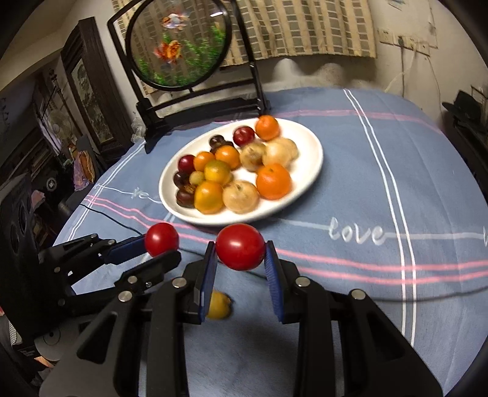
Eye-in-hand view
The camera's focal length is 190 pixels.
Comparing the orange fruit near (x=273, y=180) and the red tomato near (x=239, y=244), the more distant object is the orange fruit.
The true width of the red tomato near (x=239, y=244) is 3 cm.
In this image, the depth of the pale fruit near (x=241, y=196) is roughly 21 cm.
Going straight from the pale fruit near (x=241, y=196) to the white plate near (x=312, y=149) covers 13 cm.
